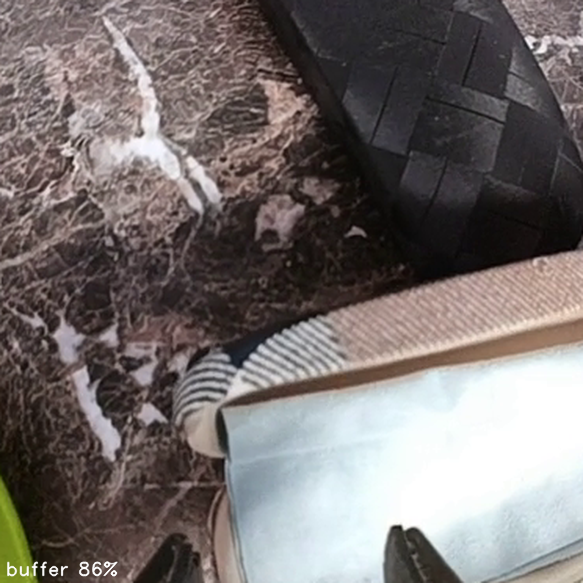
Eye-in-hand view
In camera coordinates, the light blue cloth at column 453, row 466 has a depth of 13.1 centimetres.
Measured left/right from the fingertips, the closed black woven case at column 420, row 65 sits 3.1 centimetres to the right.
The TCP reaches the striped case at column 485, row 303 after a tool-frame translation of 3.1 centimetres to the right, 4.8 centimetres up and 1.3 centimetres forward.
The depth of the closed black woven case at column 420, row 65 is 12.4 centimetres.
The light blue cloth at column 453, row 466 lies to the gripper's right.
